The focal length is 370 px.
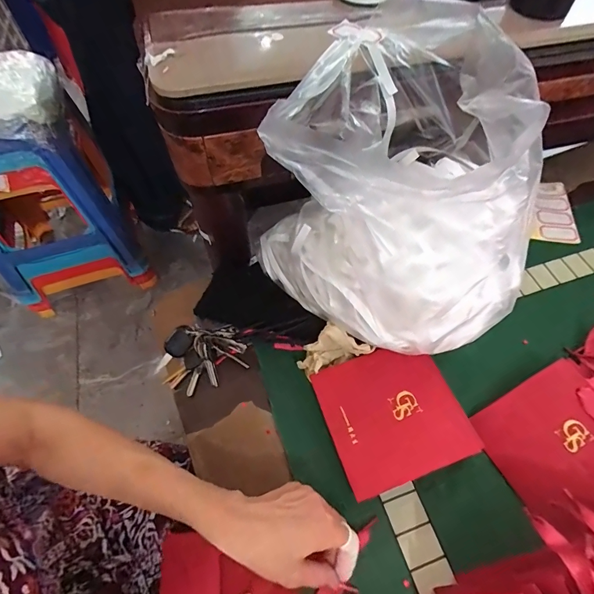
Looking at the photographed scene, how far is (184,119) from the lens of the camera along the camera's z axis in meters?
0.374

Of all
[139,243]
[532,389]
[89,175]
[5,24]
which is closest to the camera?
[532,389]

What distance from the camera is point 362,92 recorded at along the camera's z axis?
375mm

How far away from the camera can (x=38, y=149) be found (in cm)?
74.9

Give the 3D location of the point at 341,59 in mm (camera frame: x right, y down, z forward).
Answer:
(42, -223, 348)

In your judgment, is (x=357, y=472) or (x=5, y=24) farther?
(x=5, y=24)

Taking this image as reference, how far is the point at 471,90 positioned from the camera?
28.2cm

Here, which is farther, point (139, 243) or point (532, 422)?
point (139, 243)

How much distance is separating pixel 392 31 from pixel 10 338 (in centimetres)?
121.5

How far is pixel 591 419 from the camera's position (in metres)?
0.406

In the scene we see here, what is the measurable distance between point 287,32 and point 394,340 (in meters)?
0.348

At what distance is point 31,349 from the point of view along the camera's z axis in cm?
106.9

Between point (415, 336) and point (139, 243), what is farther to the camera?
point (139, 243)

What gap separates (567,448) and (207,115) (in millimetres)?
517

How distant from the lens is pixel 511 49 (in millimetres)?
255

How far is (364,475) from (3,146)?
2.832ft

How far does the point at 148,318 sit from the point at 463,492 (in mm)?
871

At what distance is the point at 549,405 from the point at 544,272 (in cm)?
21.7

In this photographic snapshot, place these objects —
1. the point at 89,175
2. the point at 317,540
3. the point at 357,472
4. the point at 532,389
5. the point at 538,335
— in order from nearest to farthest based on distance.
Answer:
the point at 317,540, the point at 357,472, the point at 532,389, the point at 538,335, the point at 89,175

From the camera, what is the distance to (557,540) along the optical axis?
29.8 centimetres

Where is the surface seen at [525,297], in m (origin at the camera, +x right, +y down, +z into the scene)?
(0.324, 0.000, 0.524)

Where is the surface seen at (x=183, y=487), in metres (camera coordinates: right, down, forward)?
(-0.104, 0.174, 0.337)

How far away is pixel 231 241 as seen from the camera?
560mm
